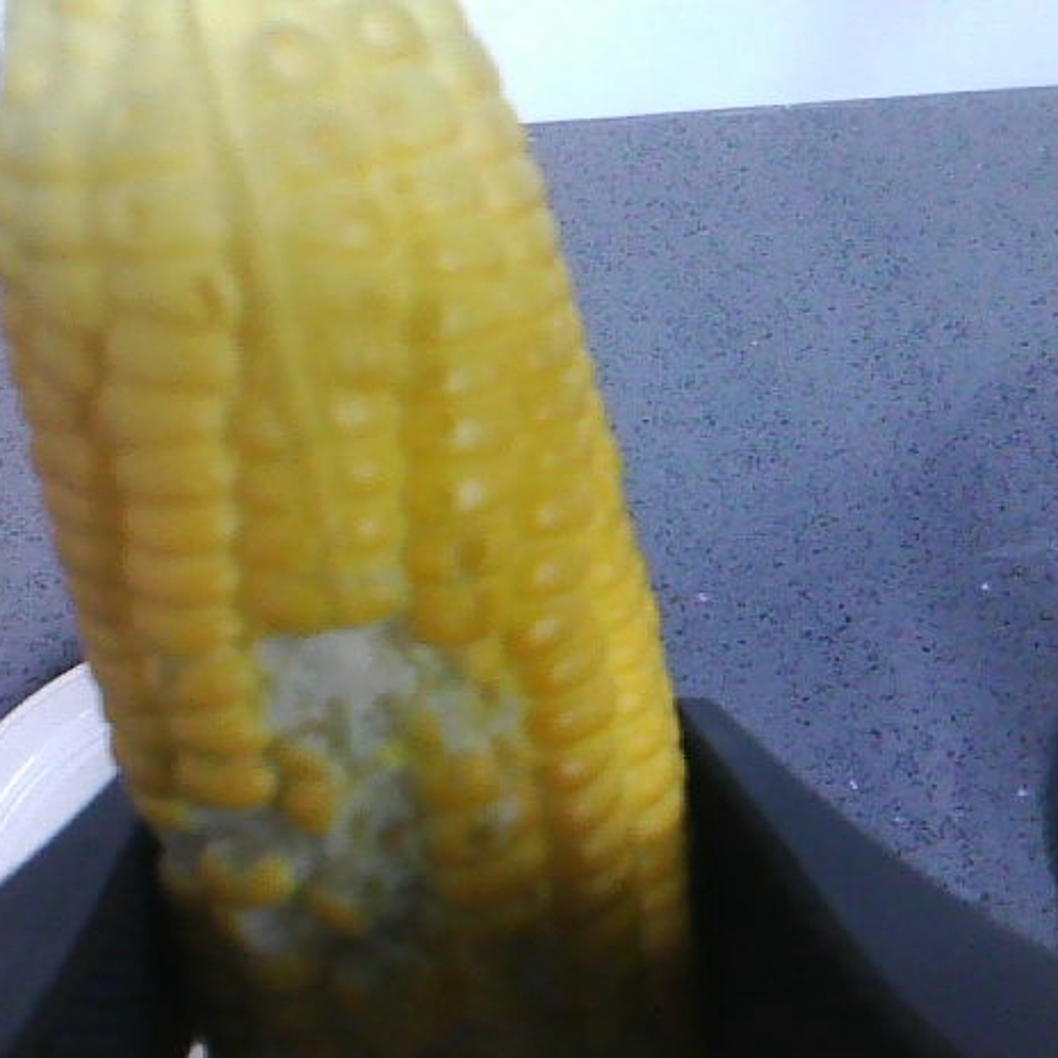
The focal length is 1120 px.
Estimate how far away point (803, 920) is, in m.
0.078
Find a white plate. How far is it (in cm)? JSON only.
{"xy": [39, 764], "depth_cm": 38.1}
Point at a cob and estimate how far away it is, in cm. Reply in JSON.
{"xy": [329, 461], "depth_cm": 7.9}
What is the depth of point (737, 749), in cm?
10.1
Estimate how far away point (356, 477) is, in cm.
7.9
